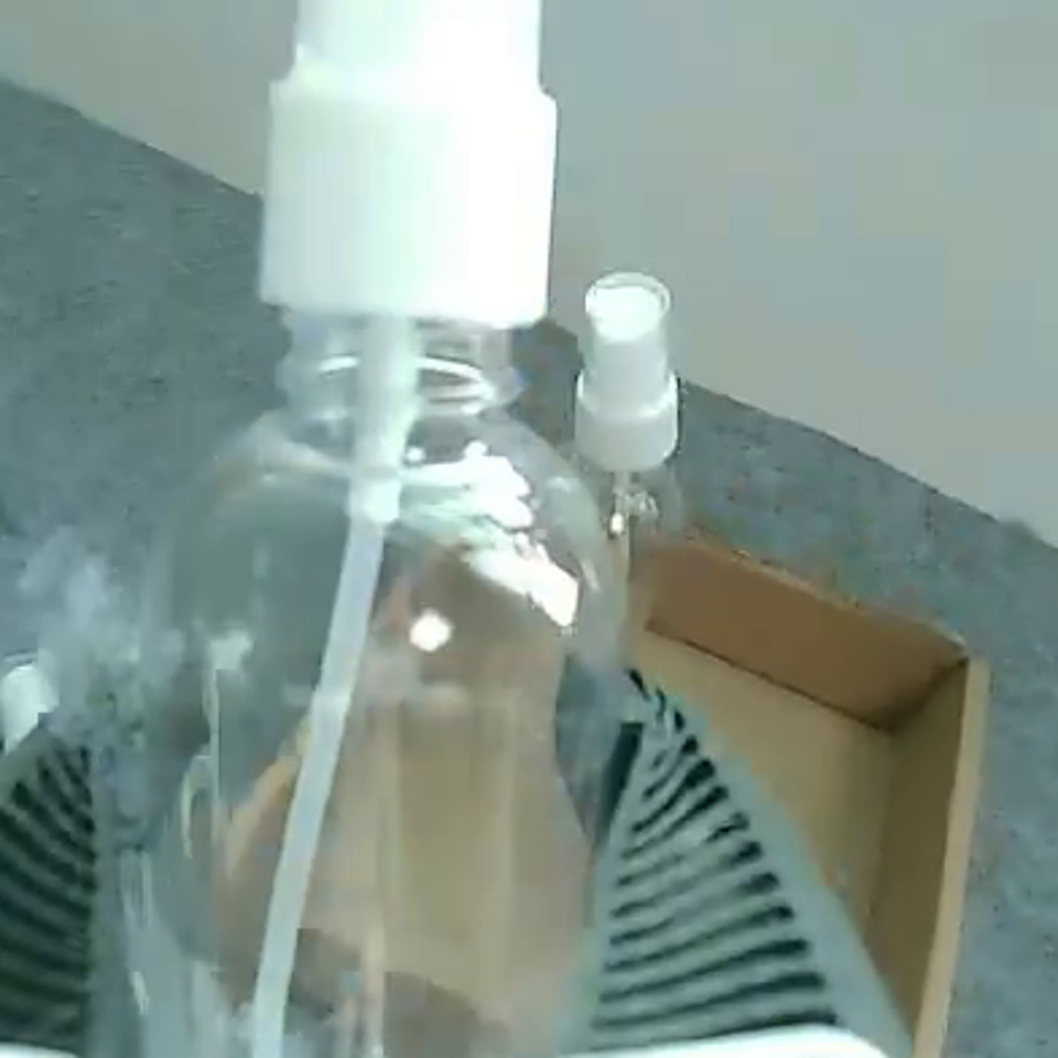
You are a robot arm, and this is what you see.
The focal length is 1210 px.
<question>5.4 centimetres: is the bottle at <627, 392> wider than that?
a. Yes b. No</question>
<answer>b. No</answer>
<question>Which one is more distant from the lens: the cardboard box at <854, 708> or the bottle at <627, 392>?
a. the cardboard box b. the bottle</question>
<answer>a. the cardboard box</answer>
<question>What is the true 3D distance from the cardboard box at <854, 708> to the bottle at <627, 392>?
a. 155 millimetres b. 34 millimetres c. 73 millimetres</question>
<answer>a. 155 millimetres</answer>
